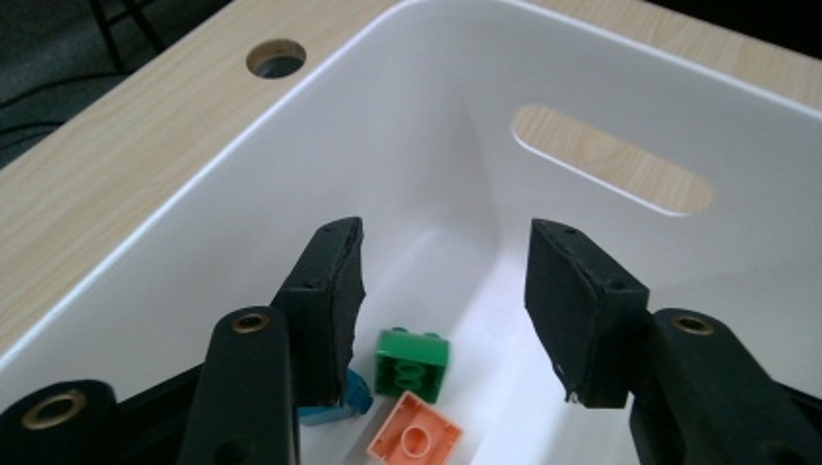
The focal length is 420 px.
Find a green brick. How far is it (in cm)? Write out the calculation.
Pixel: (413, 359)
Edge pixels: (374, 359), (445, 369)
Size in the image = sqrt((445 - 374)^2 + (369 - 359)^2) = 72 px
True size: about 3.2 cm
Depth = focal length * true size / size in the image = 420 * 3.2 / 72 = 18.7 cm
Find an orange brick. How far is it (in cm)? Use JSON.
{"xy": [417, 438], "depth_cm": 18.9}
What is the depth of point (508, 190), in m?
0.218
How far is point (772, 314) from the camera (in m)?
0.159
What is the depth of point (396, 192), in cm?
21.5
